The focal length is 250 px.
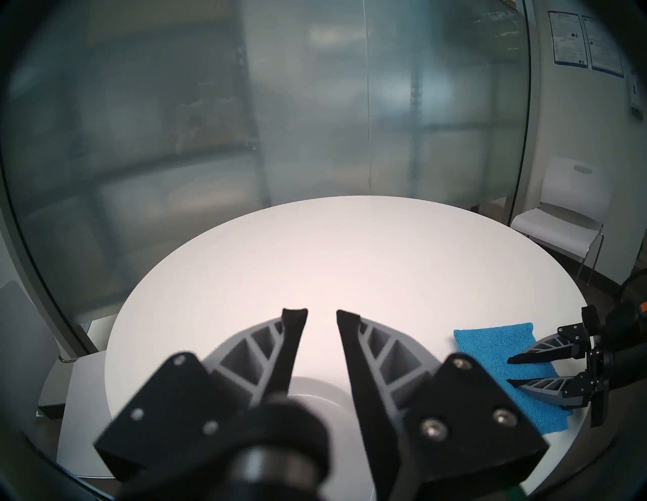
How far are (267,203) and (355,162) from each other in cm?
41.1

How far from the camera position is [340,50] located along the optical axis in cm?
80.9

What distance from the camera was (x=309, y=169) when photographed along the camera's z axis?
97.0 cm

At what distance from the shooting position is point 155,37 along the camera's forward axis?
57.7 cm

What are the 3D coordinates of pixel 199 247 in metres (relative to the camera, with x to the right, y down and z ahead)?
(-0.320, -0.004, 0.624)

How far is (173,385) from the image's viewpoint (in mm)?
63

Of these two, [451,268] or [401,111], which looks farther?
[401,111]

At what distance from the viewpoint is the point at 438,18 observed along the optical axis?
0.876 m

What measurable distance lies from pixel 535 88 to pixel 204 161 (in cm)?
203.3

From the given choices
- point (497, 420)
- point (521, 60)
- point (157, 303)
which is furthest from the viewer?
point (521, 60)

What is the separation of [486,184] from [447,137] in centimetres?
52.7

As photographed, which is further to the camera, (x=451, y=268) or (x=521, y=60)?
(x=521, y=60)

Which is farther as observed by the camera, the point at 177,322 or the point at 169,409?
the point at 177,322

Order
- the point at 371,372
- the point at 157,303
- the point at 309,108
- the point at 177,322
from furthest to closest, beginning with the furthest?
the point at 309,108 > the point at 157,303 > the point at 177,322 > the point at 371,372

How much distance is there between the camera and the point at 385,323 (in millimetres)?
355

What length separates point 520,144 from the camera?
1469 millimetres

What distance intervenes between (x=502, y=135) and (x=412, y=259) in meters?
1.445

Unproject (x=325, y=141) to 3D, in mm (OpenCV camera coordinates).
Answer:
(14, -418, 943)

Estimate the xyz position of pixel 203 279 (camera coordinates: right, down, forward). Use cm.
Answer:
(-24.3, 6.3, 49.0)

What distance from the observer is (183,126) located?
0.732 metres

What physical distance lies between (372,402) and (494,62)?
174.9 centimetres

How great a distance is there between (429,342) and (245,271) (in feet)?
1.204

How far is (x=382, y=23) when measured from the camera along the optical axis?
810 mm
